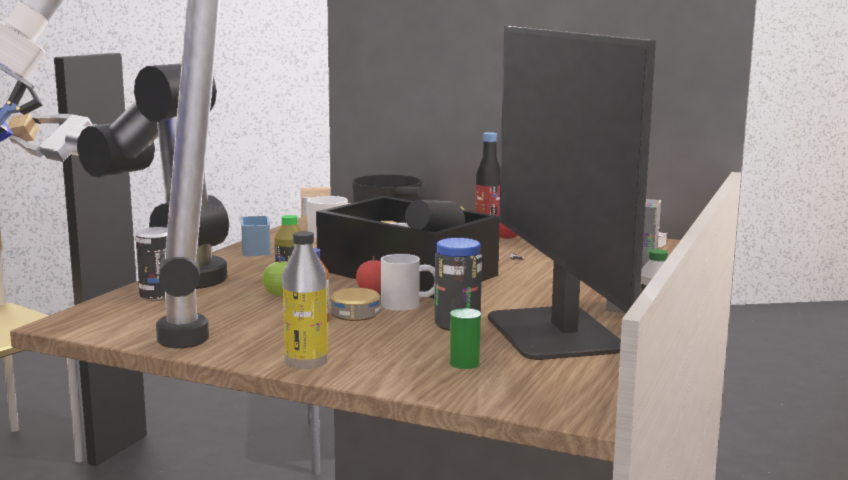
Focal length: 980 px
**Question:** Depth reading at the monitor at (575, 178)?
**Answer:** about 1.46 meters

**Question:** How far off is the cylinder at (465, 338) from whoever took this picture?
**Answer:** about 1.43 meters

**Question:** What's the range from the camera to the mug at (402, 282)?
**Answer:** about 1.69 meters

